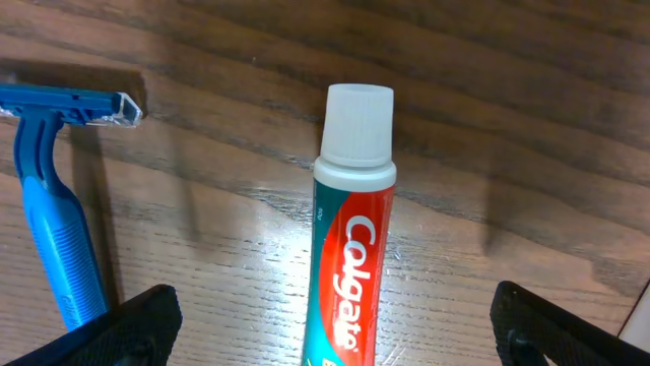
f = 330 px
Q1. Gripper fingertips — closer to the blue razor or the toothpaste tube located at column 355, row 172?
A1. toothpaste tube

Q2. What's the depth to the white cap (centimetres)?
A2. 7.8

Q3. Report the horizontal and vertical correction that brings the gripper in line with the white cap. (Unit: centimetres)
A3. right: 0.8 and up: 4.8

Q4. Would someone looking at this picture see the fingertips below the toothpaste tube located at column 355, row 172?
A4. yes

